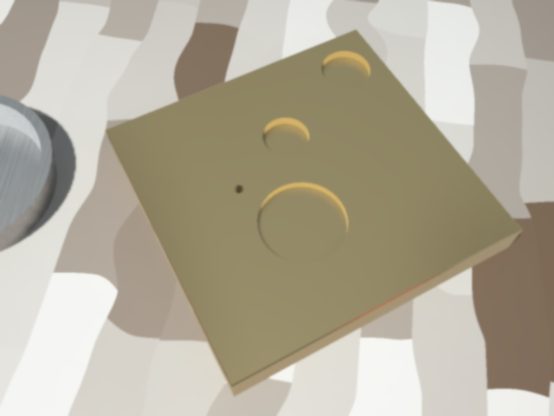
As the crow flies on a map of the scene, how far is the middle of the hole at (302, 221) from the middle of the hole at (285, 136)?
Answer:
About 4 centimetres
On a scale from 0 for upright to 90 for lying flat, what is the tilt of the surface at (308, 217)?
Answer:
About 90 deg
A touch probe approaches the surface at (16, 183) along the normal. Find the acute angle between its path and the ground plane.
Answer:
About 90 deg
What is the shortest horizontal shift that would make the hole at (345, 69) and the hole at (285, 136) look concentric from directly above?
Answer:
About 5 centimetres
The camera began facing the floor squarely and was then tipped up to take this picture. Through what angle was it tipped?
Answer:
About 29 deg
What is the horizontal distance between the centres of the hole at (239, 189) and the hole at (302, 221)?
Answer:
About 3 centimetres
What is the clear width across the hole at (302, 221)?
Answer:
About 4 centimetres
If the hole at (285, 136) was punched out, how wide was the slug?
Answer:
About 2 centimetres
